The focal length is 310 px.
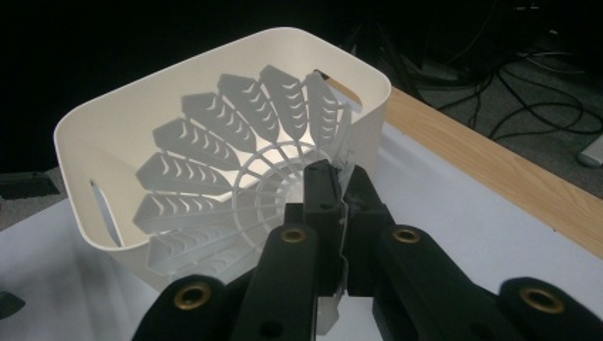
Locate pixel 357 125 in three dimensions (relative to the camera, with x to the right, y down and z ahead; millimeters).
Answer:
(44, -34, 241)

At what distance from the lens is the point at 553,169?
45.11 inches

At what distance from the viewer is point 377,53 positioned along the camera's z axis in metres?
1.49

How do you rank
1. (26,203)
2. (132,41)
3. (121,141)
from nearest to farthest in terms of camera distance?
(121,141) < (132,41) < (26,203)

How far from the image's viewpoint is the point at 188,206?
0.16 meters

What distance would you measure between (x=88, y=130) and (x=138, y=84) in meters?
0.06

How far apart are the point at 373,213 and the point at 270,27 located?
1366 millimetres

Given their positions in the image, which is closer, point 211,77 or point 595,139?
point 211,77

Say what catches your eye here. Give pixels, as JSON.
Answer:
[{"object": "white plastic shuttlecock", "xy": [242, 176]}]

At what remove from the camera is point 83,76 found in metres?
1.01

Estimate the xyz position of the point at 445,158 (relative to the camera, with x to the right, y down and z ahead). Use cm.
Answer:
(19.9, -1.6, 42.4)

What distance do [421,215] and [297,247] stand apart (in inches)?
12.22

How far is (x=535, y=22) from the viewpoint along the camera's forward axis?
151.3 centimetres

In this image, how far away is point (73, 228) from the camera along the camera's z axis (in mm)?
373

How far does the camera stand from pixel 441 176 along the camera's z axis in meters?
0.38

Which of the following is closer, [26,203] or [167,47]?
[167,47]

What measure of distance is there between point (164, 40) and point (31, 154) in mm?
614

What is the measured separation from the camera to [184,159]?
15.5 centimetres
